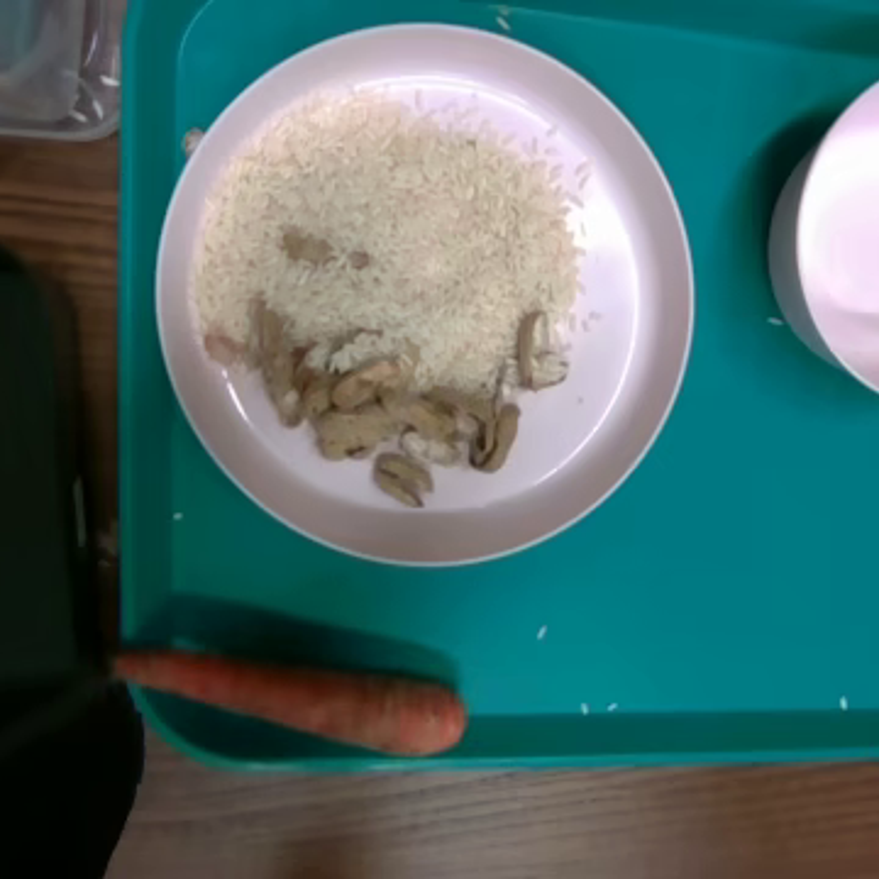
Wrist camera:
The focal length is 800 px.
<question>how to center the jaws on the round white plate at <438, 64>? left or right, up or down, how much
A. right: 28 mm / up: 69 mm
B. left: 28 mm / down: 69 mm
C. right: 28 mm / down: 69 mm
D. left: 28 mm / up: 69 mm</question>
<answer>D.</answer>
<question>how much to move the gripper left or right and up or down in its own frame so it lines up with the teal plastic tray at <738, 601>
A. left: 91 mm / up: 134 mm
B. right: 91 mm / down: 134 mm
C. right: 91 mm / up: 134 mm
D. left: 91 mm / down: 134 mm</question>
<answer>B.</answer>
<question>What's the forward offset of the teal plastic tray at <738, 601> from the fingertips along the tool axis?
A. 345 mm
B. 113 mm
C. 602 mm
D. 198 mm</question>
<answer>D.</answer>
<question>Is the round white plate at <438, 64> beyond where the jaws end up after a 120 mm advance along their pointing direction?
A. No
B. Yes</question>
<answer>B.</answer>
